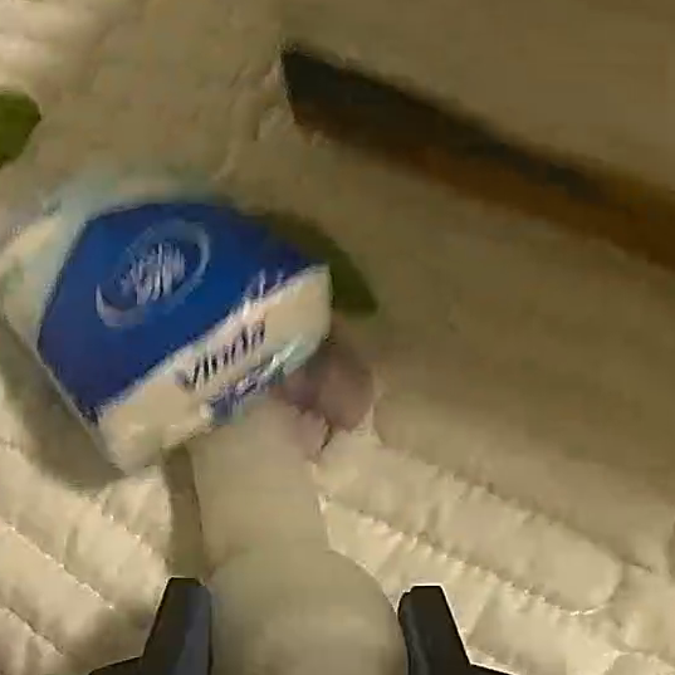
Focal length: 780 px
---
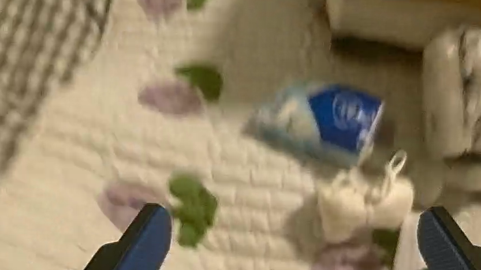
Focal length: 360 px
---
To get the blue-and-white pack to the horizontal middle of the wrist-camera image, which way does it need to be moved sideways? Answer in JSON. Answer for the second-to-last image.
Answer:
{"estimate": "right"}
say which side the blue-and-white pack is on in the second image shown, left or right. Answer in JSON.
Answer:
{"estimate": "right"}
